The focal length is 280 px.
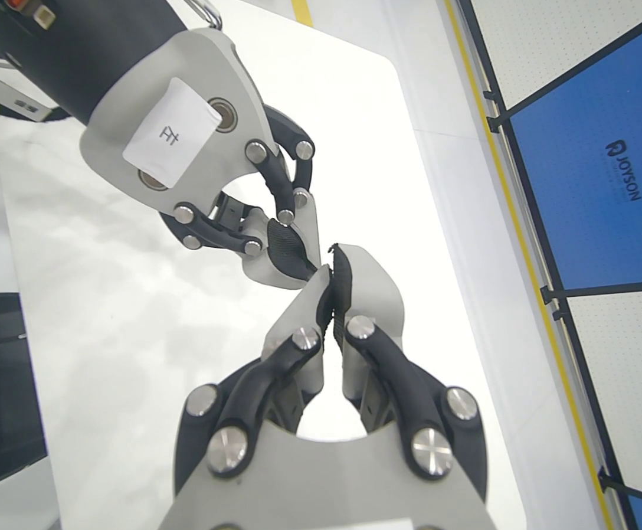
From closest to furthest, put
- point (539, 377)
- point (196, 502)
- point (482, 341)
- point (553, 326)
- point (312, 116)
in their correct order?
point (196, 502)
point (312, 116)
point (482, 341)
point (539, 377)
point (553, 326)

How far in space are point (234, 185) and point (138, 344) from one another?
20.4 centimetres

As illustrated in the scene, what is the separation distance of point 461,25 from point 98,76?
295.0cm

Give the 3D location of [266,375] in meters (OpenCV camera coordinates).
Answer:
(-0.015, 0.031, 0.076)

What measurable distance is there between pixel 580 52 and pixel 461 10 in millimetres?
1026

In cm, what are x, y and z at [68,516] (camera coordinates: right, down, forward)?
(-19.9, 19.9, 21.5)

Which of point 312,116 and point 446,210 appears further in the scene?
point 446,210

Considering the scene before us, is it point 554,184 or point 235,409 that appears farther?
point 554,184

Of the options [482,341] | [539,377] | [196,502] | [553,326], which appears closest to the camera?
[196,502]

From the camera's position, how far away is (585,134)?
1.61 meters

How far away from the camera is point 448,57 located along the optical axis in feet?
6.20

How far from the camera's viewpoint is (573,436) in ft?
5.41

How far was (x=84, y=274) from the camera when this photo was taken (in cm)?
25.2

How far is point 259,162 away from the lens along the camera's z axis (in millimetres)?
116

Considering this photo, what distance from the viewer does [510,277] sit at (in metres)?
1.72

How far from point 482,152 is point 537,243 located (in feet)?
2.65

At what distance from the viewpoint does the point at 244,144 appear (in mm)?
113

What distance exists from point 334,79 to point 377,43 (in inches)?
60.56

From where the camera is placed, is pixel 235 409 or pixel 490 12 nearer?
pixel 235 409

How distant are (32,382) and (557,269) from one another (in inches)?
100.68

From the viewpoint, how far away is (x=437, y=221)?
1.695ft

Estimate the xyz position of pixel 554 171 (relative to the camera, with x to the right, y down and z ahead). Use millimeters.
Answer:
(1664, -662, 1772)

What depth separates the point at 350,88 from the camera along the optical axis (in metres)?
0.48
